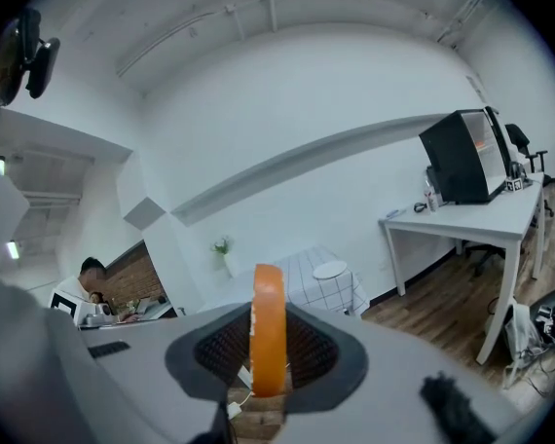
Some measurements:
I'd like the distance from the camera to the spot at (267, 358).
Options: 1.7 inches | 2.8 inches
2.8 inches
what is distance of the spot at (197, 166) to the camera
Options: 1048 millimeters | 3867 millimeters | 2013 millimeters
1048 millimeters
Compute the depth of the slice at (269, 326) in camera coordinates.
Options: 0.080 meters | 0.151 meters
0.080 meters
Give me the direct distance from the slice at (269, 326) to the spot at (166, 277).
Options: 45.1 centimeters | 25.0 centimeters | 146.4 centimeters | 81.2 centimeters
146.4 centimeters
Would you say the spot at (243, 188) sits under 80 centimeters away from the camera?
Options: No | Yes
No
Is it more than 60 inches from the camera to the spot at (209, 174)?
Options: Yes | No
No
